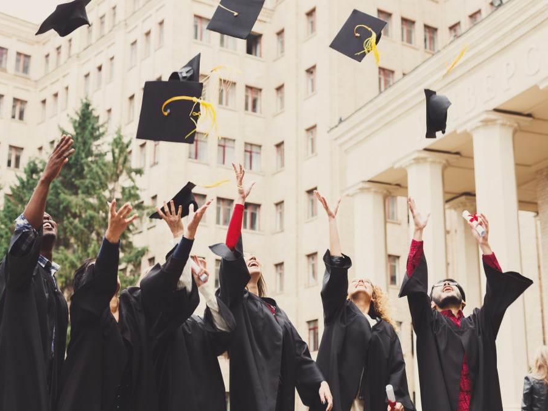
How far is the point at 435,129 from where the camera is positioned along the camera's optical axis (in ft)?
30.2

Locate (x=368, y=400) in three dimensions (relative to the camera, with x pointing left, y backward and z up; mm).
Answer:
(-836, -7273, -1731)

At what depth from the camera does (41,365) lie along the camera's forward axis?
16.4 feet

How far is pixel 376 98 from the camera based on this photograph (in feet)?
76.7

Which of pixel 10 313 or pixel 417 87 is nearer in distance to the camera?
pixel 10 313

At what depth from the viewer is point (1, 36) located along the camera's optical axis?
157 feet

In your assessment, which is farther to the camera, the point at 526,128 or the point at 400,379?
the point at 526,128

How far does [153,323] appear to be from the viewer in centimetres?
579

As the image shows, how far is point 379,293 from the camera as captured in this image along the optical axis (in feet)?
26.1

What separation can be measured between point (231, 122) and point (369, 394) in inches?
1225

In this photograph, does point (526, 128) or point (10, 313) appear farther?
point (526, 128)

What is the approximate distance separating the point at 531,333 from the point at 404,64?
13801 millimetres

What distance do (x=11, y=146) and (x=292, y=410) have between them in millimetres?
42299

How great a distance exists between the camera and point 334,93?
35.6 m

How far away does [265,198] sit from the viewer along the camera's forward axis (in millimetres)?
37842

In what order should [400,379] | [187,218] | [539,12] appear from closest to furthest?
[400,379] < [539,12] < [187,218]

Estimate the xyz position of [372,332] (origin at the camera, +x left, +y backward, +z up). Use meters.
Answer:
(-0.91, -7.54, -1.17)

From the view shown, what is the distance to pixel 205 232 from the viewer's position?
35507mm

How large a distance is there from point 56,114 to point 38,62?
17.2 ft

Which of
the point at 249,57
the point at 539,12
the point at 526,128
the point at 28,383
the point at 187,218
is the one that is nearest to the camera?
the point at 28,383

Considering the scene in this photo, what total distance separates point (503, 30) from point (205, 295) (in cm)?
1438

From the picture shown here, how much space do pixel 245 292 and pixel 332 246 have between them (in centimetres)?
90

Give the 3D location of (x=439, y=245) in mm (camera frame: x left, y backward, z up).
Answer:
(-4272, -21178, -1039)
